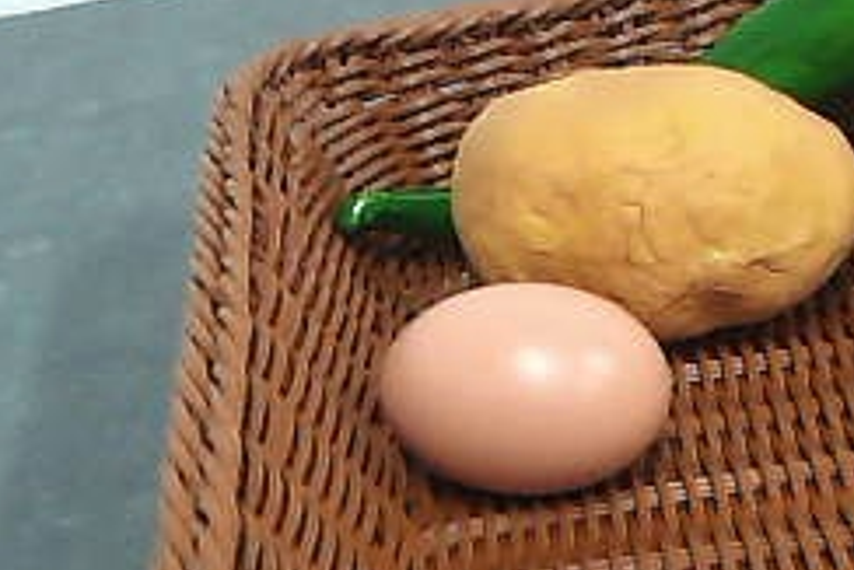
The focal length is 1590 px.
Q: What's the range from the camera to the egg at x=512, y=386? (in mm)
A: About 311 millimetres.
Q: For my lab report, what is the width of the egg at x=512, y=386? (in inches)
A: About 2.3 inches.
